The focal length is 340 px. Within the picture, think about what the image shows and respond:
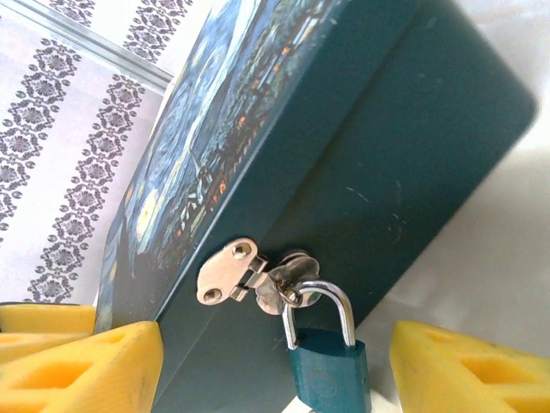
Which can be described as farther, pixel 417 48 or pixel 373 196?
pixel 373 196

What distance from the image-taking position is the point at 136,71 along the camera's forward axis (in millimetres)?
726

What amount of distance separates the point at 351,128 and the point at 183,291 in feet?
0.198

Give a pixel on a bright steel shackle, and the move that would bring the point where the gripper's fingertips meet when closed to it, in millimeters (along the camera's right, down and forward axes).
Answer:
(343, 303), offset (18, -9, 1)

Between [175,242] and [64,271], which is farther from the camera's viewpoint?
[64,271]

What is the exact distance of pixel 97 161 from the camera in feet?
2.256

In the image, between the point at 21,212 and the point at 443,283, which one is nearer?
the point at 443,283

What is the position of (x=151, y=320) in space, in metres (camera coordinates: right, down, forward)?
(-0.036, 0.032, 0.097)

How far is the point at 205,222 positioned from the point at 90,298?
2.266ft

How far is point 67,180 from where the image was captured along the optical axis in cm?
65.5

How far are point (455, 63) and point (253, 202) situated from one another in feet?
0.193

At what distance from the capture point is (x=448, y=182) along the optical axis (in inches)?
4.01

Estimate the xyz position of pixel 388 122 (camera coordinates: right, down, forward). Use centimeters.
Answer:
(2.8, -2.2, 8.3)

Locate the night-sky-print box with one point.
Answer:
(404, 146)

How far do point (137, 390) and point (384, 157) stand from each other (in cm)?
8.4

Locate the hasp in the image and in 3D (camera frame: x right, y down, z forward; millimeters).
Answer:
(225, 274), at (-13, 17, 90)

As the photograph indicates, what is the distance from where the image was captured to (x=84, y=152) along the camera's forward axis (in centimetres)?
67.6

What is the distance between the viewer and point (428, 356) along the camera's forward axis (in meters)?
0.073

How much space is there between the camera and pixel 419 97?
82mm

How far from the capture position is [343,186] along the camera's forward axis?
89 millimetres

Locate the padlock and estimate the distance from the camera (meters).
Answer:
(328, 379), 0.099 meters
